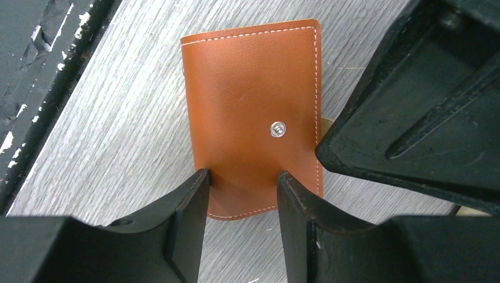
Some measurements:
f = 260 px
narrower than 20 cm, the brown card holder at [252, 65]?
yes

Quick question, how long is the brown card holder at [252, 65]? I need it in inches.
Somewhere around 4.0 in.

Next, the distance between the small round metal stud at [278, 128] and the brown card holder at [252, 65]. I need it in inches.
1.4 in

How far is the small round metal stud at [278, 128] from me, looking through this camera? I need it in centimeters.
13.5 cm, roughly.

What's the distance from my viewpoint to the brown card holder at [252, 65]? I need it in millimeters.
Roughly 124 mm.

